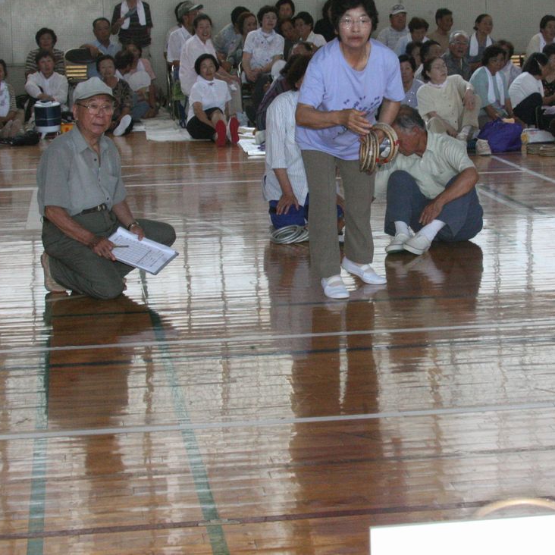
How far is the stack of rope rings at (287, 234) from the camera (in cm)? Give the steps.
Endpoints: (270, 236), (308, 233)
Physical size ≈ 20.2 cm
Apparent size = √((308 - 270)² + (236 - 233)²) = 38 px
Focal length ≈ 1120 px
Distance = focal length × physical size / apparent size = 1120 × 20.2 / 38 = 595.4 cm
